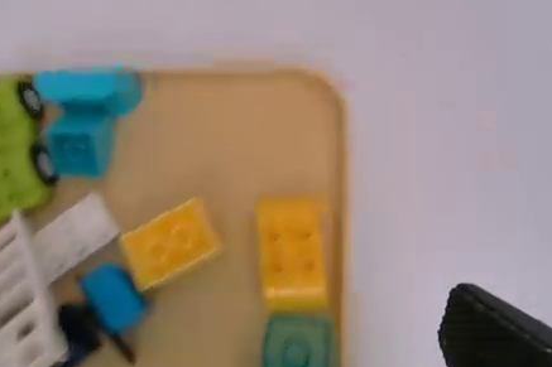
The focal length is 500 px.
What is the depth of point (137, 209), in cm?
30.8
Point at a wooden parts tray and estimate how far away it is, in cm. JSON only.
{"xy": [228, 138], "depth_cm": 30.8}
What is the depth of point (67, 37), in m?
0.36
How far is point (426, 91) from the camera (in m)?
0.29
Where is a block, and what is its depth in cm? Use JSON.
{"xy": [174, 241], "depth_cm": 27.4}
